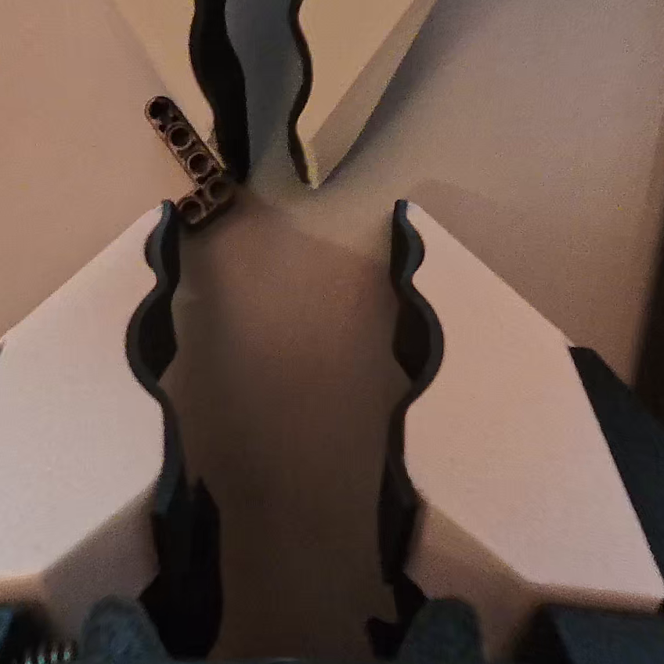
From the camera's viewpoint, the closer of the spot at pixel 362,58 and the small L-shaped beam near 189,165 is the spot at pixel 362,58.
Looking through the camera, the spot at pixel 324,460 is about 152 mm away.
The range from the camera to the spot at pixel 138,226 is 118 mm.
